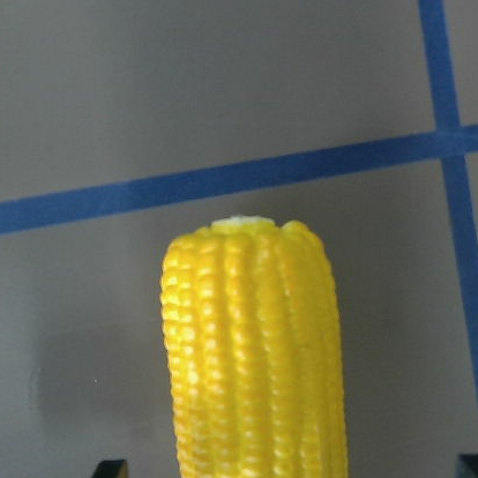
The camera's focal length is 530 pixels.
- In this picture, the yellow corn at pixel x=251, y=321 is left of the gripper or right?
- Left, that's it.
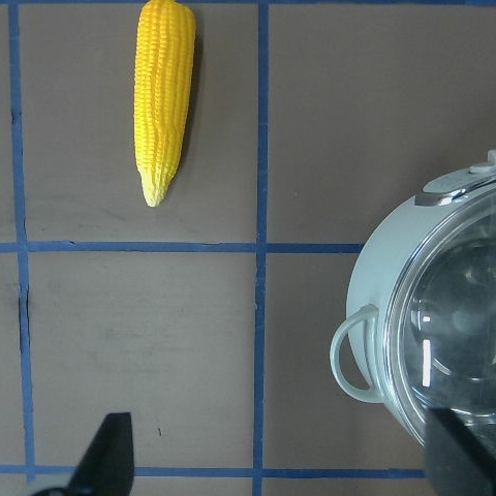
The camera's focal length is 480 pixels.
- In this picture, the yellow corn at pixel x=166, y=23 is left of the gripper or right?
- Left, that's it.
